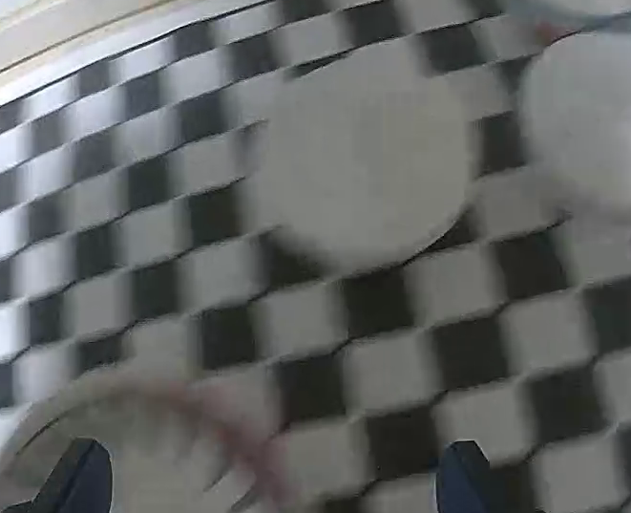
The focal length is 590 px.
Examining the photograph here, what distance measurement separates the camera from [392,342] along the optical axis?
31.3 centimetres

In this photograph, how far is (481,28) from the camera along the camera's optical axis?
37.2 cm

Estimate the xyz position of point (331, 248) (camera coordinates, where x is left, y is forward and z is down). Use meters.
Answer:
(-0.008, 0.294, -0.004)

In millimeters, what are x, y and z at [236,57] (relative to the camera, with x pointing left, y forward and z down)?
(55, 405, -143)

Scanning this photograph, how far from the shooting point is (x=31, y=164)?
41.6 centimetres

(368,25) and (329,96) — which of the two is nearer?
(329,96)

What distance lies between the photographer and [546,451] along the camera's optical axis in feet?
0.903

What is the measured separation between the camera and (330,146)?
318 mm

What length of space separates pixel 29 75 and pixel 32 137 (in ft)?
0.241

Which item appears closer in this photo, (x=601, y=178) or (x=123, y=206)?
(x=601, y=178)

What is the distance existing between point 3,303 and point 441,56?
1.138ft

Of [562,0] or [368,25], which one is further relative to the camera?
[368,25]

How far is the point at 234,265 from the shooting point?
0.349 metres

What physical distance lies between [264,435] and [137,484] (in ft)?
0.268

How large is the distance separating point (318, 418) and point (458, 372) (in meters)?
0.079

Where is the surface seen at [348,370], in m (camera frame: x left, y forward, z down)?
(-0.018, 0.313, 0.061)

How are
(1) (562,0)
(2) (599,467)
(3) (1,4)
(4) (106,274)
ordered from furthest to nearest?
(3) (1,4) > (4) (106,274) > (1) (562,0) > (2) (599,467)

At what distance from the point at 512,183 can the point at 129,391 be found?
24.9 centimetres

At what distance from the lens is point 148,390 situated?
31.5cm

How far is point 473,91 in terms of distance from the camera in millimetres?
356

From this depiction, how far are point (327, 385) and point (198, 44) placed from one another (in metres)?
0.268

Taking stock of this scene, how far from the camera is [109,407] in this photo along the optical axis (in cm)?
31.4

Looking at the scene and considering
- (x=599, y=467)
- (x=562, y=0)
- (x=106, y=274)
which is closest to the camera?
(x=599, y=467)
